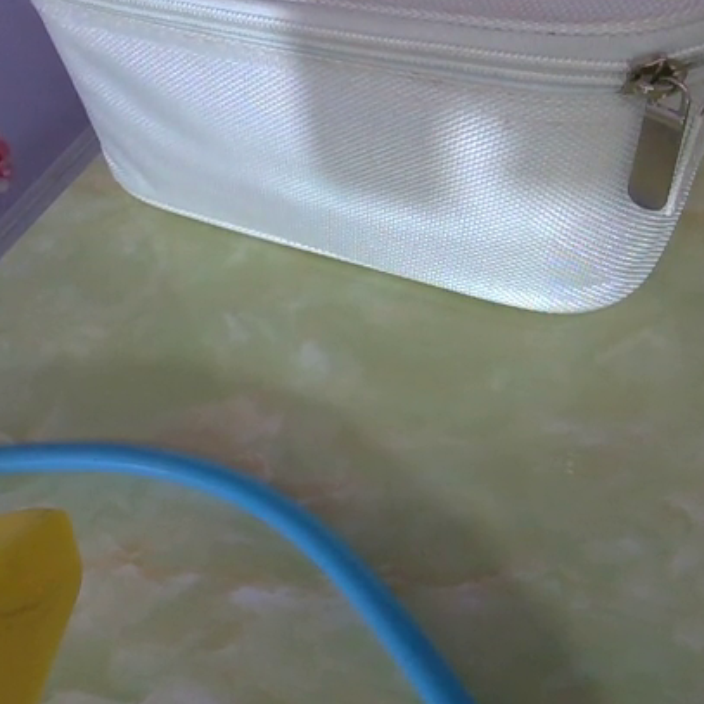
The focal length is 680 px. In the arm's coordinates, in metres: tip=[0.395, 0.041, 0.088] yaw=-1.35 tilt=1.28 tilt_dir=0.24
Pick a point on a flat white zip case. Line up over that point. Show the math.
Flat white zip case: pixel (405, 102)
Where the gripper would land: (432, 655)
Offset right in the picture ≈ -0.003 m
Offset up in the picture ≈ 0.108 m
Picture right, in the arm's axes = (cos(yaw), sin(yaw)) = (cos(-1.35), sin(-1.35)) = (0.219, -0.976)
Picture up, in the arm's axes = (-sin(yaw), cos(yaw)) = (0.976, 0.219)
Move = offset right · picture right + offset up · picture up = -0.003 · (0.219, -0.976) + 0.108 · (0.976, 0.219) = (0.105, 0.027) m
Target = tip + move = (0.395, 0.041) + (0.105, 0.027) = (0.500, 0.068) m
Length of the move = √(0.105² + 0.027²) = 0.108 m
Lined up to begin with (within 0.02 m)? 0.108 ≥ 0.02, so no
